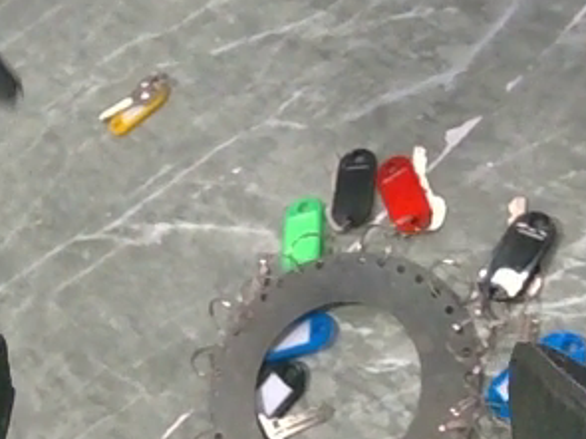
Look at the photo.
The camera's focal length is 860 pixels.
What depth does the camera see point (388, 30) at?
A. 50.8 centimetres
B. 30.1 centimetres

A

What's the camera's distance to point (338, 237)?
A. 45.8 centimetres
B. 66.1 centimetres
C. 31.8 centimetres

A

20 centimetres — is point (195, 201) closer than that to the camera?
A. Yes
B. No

B

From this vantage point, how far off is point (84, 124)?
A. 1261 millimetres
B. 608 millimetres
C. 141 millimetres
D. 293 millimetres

B

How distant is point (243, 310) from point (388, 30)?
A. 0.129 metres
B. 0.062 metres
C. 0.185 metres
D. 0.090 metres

C

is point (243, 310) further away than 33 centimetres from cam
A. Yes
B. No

A

